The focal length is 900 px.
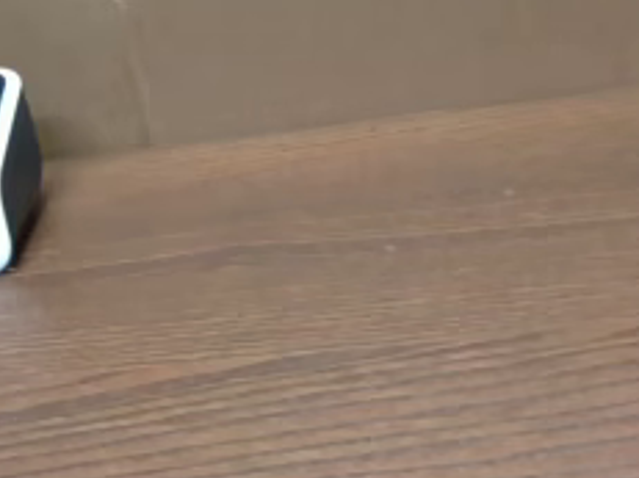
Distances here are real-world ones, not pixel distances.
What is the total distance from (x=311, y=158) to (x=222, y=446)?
0.862 ft

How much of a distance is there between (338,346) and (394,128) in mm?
239

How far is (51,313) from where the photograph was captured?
478mm

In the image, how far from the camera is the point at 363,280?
0.46 metres

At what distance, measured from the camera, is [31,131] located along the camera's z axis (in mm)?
574

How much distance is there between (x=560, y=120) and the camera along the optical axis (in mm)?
590

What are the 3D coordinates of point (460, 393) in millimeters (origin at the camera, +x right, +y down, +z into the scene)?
(58, 63, 382)

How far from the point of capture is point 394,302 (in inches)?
17.42

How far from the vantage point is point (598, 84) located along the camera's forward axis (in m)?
0.62

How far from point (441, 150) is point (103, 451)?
298mm

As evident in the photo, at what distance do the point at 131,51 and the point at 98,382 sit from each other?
28.1 centimetres

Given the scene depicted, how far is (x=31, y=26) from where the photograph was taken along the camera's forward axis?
61.0 cm

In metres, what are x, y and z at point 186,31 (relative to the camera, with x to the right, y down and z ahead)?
(-0.092, -0.144, 0.609)

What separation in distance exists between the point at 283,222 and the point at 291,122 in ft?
0.45

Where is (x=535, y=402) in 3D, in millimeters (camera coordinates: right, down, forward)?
(86, 64, 372)

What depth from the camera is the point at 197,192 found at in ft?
1.90

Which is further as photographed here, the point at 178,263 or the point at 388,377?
the point at 178,263

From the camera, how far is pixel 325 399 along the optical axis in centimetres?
39.0

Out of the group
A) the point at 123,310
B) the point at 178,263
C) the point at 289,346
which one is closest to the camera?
the point at 289,346

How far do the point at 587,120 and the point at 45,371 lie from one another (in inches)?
14.51

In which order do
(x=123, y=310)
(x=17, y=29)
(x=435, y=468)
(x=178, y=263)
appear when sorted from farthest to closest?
(x=17, y=29) → (x=178, y=263) → (x=123, y=310) → (x=435, y=468)

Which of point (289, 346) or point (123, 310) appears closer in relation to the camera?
point (289, 346)
